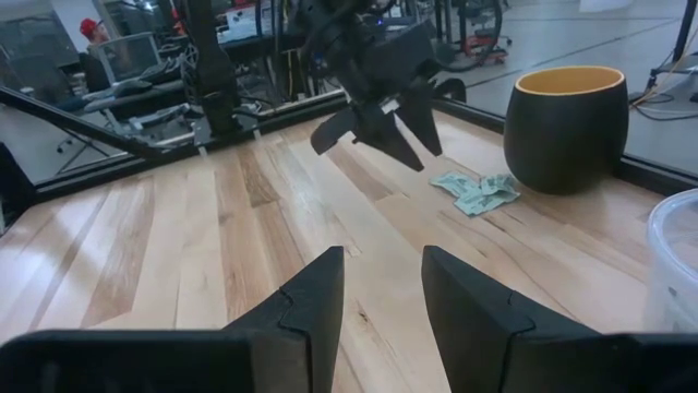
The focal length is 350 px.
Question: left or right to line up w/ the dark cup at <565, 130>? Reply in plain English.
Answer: With the gripper as reference, the dark cup at <565, 130> sits to the right.

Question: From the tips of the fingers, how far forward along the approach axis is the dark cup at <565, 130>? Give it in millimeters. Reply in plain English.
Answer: Along the gripper's pointing direction, the dark cup at <565, 130> lies ahead of the fingertips by 210 mm.

